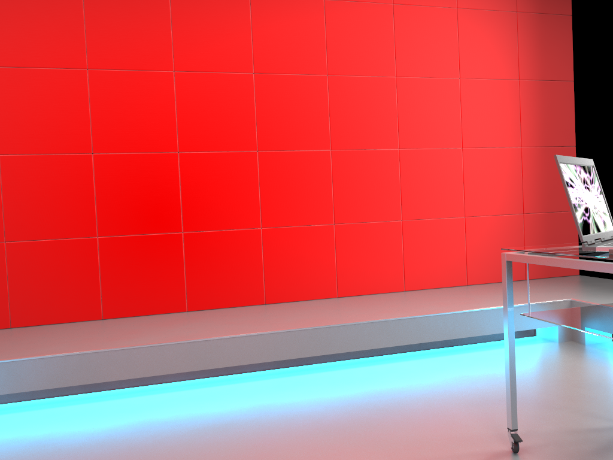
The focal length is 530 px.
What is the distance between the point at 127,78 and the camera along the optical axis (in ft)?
10.5

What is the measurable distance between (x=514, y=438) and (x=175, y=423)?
1.30m

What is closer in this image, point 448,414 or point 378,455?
point 378,455

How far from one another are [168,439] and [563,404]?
5.25ft

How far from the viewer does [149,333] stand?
9.09 ft

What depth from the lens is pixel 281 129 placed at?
348 centimetres

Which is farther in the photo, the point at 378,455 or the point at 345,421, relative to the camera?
the point at 345,421

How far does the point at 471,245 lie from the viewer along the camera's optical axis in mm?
3875

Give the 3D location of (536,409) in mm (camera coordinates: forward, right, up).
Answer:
(2149, 932, -728)

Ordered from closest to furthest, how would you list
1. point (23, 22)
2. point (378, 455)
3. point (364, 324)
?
1. point (378, 455)
2. point (364, 324)
3. point (23, 22)

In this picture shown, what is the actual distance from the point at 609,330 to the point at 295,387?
1.49m

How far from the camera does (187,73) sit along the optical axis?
331 centimetres

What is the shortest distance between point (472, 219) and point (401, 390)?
182 cm

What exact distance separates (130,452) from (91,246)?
1.58 meters

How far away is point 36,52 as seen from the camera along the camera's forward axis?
308 centimetres

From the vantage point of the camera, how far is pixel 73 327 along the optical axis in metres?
3.02

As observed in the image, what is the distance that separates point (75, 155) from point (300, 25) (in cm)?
164

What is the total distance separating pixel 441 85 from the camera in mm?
3785

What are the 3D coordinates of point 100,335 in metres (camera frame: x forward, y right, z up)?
(2.77, -1.07, -0.55)

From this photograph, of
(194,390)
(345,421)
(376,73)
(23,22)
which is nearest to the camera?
(345,421)

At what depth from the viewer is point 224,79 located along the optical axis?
133 inches

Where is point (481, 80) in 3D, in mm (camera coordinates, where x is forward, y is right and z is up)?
(3868, 1272, 1088)

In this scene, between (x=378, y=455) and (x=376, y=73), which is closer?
(x=378, y=455)
